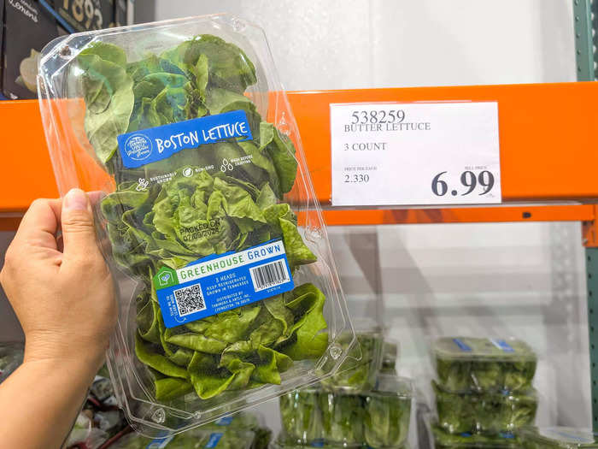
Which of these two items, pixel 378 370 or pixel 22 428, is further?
pixel 378 370

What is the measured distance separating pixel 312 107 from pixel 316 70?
3.01 feet

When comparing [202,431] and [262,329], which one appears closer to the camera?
[262,329]

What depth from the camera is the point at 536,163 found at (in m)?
0.67

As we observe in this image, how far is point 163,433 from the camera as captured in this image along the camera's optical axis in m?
0.56

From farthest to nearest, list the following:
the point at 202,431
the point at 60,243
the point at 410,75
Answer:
the point at 410,75 → the point at 202,431 → the point at 60,243

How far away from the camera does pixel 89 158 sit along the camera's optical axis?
1.88 feet

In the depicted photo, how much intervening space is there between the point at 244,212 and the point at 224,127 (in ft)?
0.36

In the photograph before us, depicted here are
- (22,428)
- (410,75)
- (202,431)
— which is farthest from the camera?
(410,75)

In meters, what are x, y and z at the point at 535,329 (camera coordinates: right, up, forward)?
(0.83, -0.37, 1.52)

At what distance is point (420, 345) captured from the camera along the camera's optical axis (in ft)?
5.00

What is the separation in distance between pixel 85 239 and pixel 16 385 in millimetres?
184

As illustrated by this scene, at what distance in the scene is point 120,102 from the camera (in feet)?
1.73

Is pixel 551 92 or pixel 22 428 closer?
pixel 22 428

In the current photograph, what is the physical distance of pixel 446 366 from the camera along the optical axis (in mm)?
1213

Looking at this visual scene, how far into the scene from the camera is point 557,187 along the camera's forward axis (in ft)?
2.18

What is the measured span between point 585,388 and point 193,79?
1.68m

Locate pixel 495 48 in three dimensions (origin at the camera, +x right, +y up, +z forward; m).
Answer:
(0.68, 0.61, 1.50)

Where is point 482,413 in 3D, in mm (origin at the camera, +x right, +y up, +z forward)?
(490, -505, 1152)

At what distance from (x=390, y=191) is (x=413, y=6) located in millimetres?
1147

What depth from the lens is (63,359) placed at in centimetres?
53

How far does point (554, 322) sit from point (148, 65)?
1.55m

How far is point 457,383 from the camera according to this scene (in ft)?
3.93
